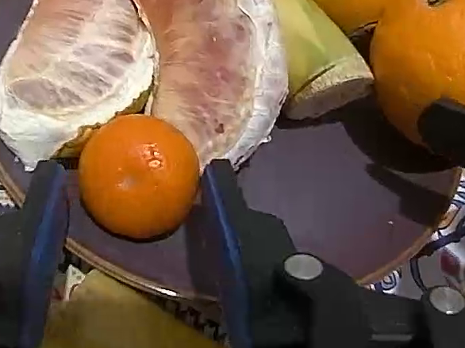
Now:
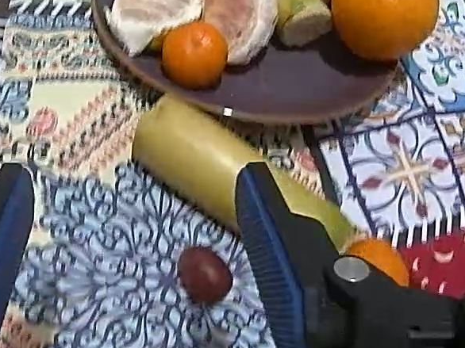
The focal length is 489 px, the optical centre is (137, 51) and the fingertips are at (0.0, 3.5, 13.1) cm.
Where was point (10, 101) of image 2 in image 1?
out of view
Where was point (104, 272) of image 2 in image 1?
out of view
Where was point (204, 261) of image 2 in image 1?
out of view
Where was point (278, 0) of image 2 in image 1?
[289, 58]
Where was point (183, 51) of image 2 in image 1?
[116, 185]
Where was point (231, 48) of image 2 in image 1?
[206, 155]
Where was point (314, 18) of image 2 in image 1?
[347, 84]
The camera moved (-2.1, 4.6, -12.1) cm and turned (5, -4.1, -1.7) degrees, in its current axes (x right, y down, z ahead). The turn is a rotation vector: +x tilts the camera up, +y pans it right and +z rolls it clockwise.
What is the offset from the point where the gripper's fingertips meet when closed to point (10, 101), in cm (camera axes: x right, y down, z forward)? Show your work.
Same point in image 1: out of view, so can't triangulate
Depth by eye ≈ 24.5 cm
Right of the camera ≈ -6.5 cm
Down from the camera ≈ 2.6 cm
From the fingertips = (right, down, depth) - fingertips = (-6.5, 2.6, 24.5) - (0.0, 3.5, 13.1) = (-6.5, -0.9, 11.4) cm
Between the fingers? no
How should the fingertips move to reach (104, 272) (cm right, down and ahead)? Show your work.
Same point in image 1: out of view, so can't triangulate
Depth by eye ≈ 19.3 cm
Right of the camera ≈ -1.4 cm
Down from the camera ≈ 9.4 cm
From the fingertips = (right, down, depth) - fingertips = (-1.4, 9.4, 19.3) - (0.0, 3.5, 13.1) = (-1.4, 5.9, 6.2) cm
Between the fingers? no
